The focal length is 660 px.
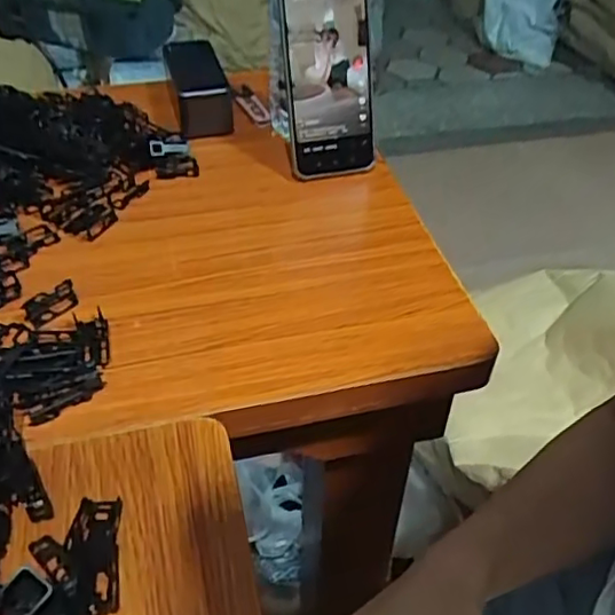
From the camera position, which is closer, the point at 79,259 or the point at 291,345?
the point at 291,345

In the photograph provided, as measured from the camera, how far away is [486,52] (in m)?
2.20

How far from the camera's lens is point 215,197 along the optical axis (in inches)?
23.18

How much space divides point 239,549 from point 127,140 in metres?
0.41

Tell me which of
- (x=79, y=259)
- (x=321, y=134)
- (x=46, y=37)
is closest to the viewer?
(x=79, y=259)

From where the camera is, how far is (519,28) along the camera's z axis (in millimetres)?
2153

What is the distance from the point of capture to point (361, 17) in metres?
0.58

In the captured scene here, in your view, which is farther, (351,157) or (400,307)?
(351,157)

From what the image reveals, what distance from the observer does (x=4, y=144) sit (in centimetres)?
56.9

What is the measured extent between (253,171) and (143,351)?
235 millimetres

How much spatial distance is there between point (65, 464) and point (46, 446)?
0.074ft

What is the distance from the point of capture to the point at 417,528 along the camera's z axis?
952 millimetres

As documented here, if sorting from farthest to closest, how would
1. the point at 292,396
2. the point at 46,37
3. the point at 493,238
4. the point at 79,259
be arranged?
the point at 493,238 > the point at 46,37 > the point at 79,259 > the point at 292,396

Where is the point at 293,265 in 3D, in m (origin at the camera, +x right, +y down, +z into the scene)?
(-0.011, -0.033, 0.527)

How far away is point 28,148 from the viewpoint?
0.58m

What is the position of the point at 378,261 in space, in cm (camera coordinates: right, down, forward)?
(5.7, -3.7, 53.4)

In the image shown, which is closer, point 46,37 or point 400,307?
point 400,307

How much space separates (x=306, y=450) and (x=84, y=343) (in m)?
0.18

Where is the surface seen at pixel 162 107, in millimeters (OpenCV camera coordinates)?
(-166, -229, 767)

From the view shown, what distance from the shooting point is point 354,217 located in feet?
1.90

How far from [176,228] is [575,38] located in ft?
6.74

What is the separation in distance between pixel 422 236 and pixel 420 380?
154mm

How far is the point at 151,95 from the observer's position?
2.477 ft
